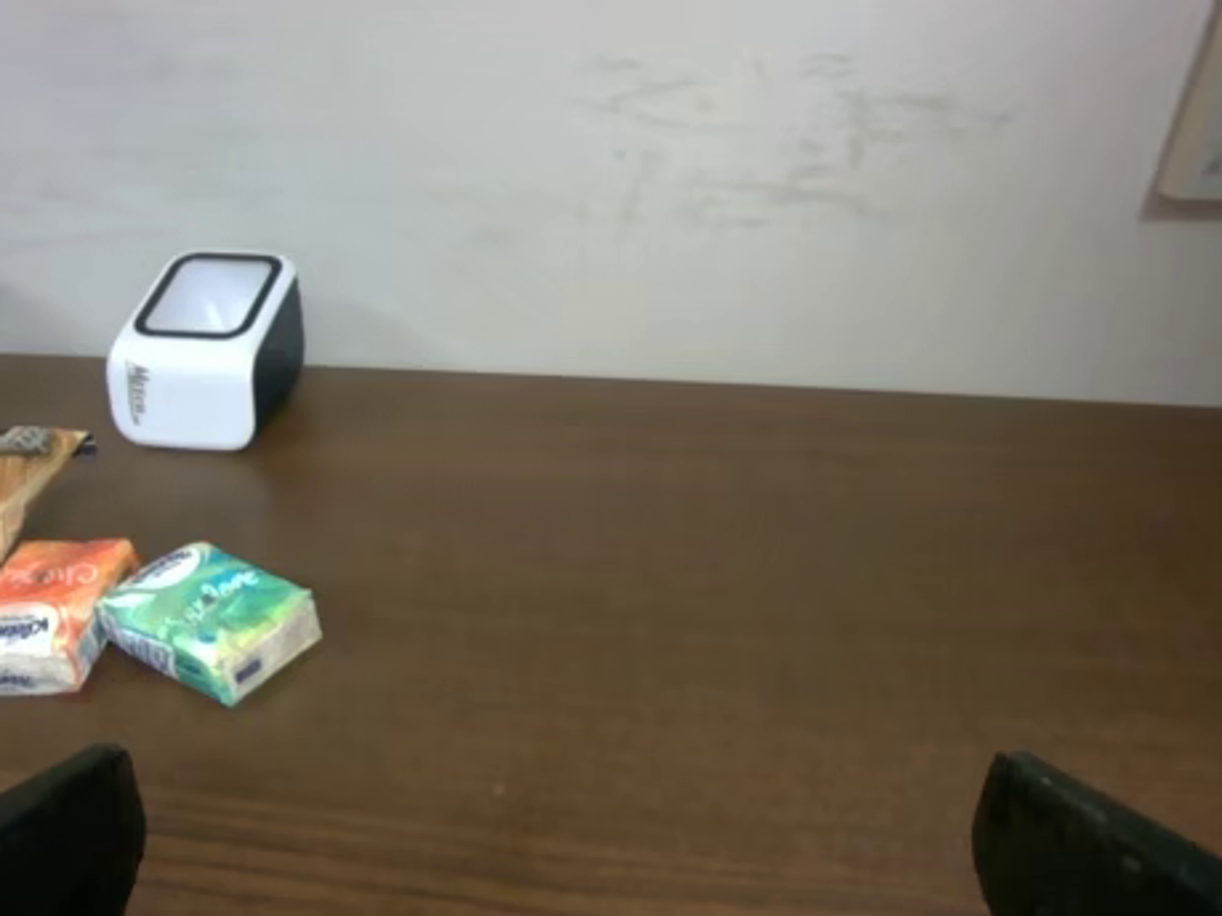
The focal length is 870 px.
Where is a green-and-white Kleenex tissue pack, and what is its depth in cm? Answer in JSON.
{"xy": [216, 621], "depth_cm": 34.3}
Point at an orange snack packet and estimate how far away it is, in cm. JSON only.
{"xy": [19, 648], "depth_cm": 33.1}
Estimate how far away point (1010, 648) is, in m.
0.38
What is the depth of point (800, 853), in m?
0.29
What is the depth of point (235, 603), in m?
0.35
